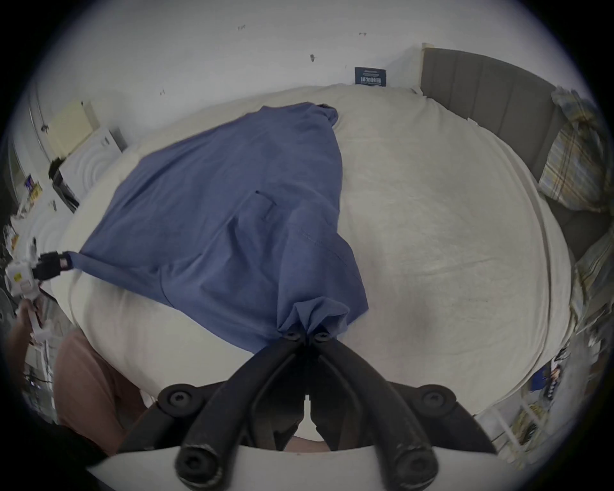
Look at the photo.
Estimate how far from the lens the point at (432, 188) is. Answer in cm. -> 19.8 cm.
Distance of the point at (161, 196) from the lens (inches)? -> 10.0 in.
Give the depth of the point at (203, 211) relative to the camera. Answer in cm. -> 21.6 cm.
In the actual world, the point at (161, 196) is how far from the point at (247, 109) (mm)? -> 467 mm.
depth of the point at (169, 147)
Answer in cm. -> 39.6 cm.
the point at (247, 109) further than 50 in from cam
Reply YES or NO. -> NO.
